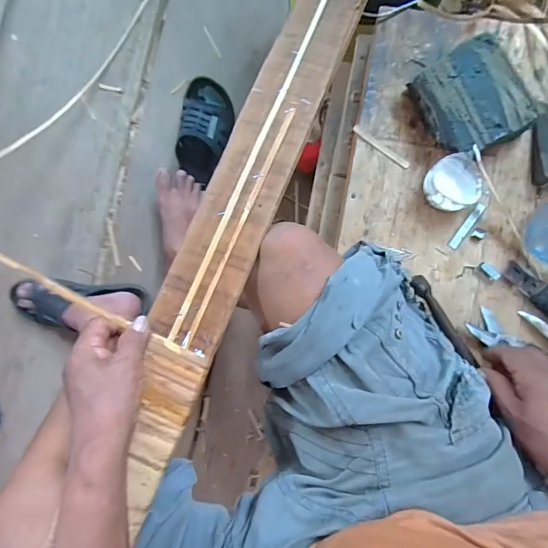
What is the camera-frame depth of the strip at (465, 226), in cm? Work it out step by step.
Edge pixels: (485, 204), (451, 248)
True size parallel to the image plane ≈ 6.5 cm
Size in the image = √((485 − 451)² + (248 − 204)²) = 56 px
Focal length ≈ 380 px
Depth = focal length × true size ÷ size in the image = 380 × 6.5 ÷ 56 = 44.1 cm
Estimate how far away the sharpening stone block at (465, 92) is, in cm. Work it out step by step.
Edge pixels: (457, 45), (516, 137)
True size parallel to the image plane ≈ 12.2 cm
Size in the image = √((516 − 457)² + (137 − 45)²) = 109 px
Depth = focal length × true size ÷ size in the image = 380 × 12.2 ÷ 109 = 42.5 cm
